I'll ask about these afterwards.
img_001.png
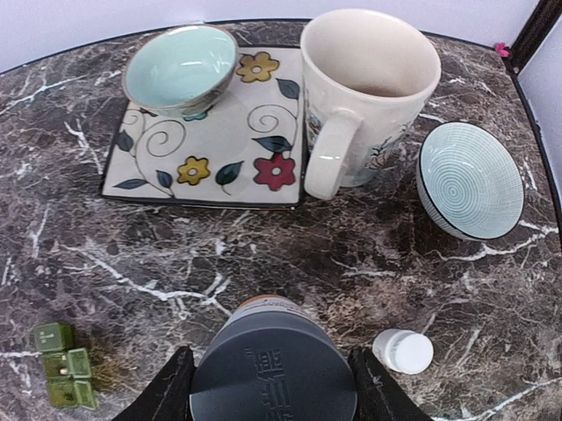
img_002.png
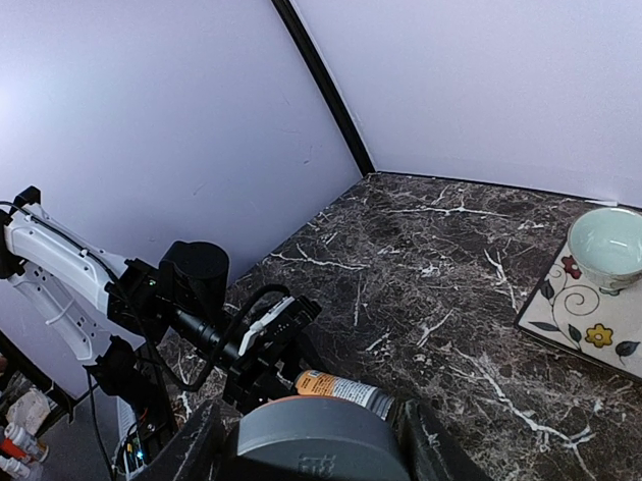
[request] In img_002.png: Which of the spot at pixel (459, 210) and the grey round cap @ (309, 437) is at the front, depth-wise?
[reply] grey round cap @ (309, 437)
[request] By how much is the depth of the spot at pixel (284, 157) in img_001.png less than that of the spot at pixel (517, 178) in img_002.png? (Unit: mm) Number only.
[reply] 313
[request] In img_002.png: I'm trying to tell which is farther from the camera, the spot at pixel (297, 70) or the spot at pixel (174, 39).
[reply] spot at pixel (297, 70)
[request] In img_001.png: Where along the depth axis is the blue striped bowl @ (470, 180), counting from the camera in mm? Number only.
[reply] 253
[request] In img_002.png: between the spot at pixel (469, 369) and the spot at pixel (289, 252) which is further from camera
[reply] spot at pixel (289, 252)
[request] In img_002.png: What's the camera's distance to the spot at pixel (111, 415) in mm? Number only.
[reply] 563
